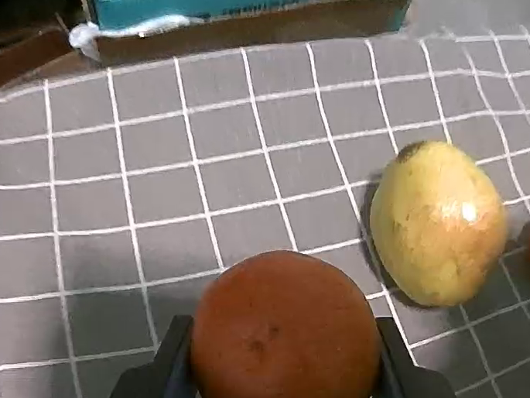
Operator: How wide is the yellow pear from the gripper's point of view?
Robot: 7.4 cm
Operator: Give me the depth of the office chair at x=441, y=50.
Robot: office chair not visible
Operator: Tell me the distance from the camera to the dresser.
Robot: no dresser in this image
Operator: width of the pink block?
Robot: no pink block in view
